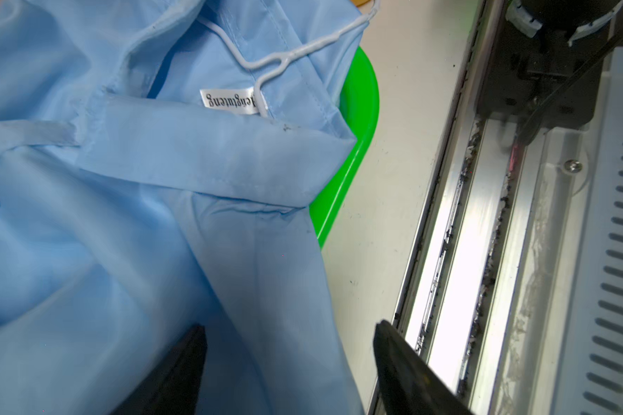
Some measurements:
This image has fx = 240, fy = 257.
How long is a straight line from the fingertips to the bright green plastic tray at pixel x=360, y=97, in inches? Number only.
4.8
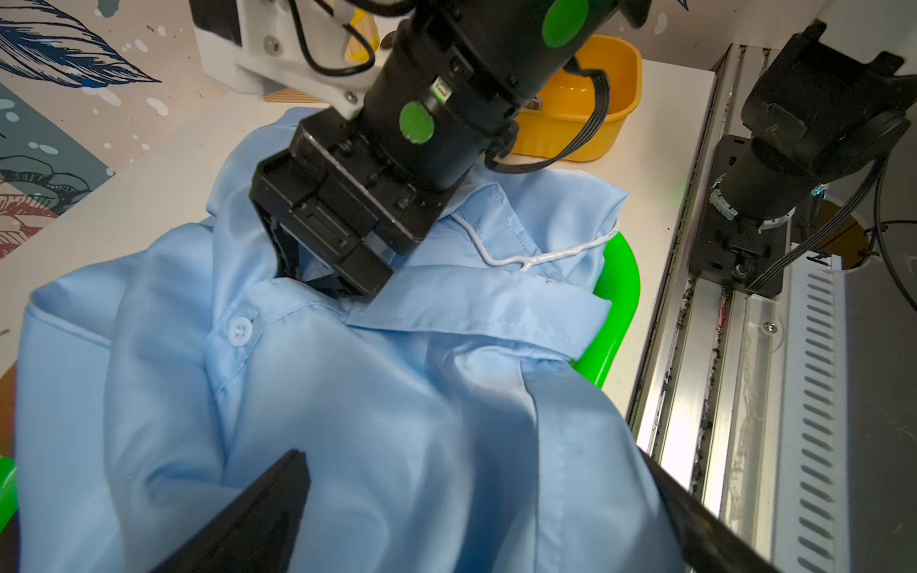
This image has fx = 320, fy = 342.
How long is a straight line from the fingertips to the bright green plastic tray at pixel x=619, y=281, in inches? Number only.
6.4
